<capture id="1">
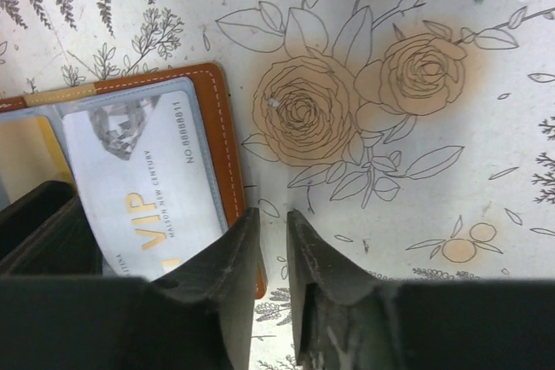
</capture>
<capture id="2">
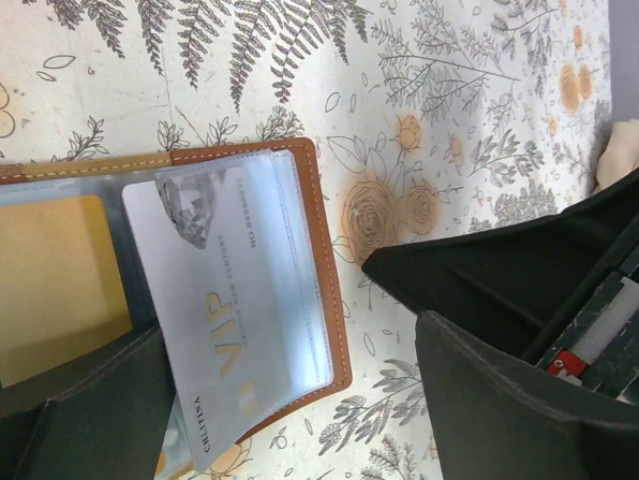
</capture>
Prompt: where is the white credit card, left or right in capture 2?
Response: left

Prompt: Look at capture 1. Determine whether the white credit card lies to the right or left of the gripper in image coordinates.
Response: left

